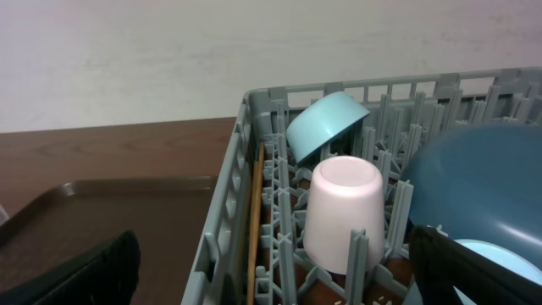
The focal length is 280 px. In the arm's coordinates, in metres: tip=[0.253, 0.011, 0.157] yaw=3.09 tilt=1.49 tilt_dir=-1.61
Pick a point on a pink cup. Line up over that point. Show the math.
Pink cup: pixel (343, 213)
Where the gripper would land: below the image
Offset right in the image ≈ 0.050 m
Offset up in the image ≈ 0.099 m
Image right, in the arm's axes = (cos(yaw), sin(yaw)) = (cos(3.09), sin(3.09)) = (-0.999, 0.052)
Image up, in the arm's axes = (-sin(yaw), cos(yaw)) = (-0.052, -0.999)
Move = offset right × image right + offset up × image up = 0.050 × (-0.999, 0.052) + 0.099 × (-0.052, -0.999) = (-0.055, -0.096) m
New position = tip + move = (0.253, 0.011) + (-0.055, -0.096) = (0.198, -0.085) m
Length of the move = √((-0.055)² + (-0.096)²) = 0.111 m
Lined up already (within 0.02 m)? 0.111 ≥ 0.02, so no
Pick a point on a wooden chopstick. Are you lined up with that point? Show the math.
Wooden chopstick: pixel (256, 221)
Where the gripper would land: below the image
Offset right in the image ≈ -0.030 m
Offset up in the image ≈ 0.162 m
Image right, in the arm's axes = (cos(yaw), sin(yaw)) = (cos(3.09), sin(3.09)) = (-0.999, 0.052)
Image up, in the arm's axes = (-sin(yaw), cos(yaw)) = (-0.052, -0.999)
Move = offset right × image right + offset up × image up = -0.030 × (-0.999, 0.052) + 0.162 × (-0.052, -0.999) = (0.022, -0.163) m
New position = tip + move = (0.253, 0.011) + (0.022, -0.163) = (0.275, -0.152) m
Length of the move = √(0.022² + (-0.163)²) = 0.164 m
Lined up (within 0.02 m)? 0.164 ≥ 0.02, so no
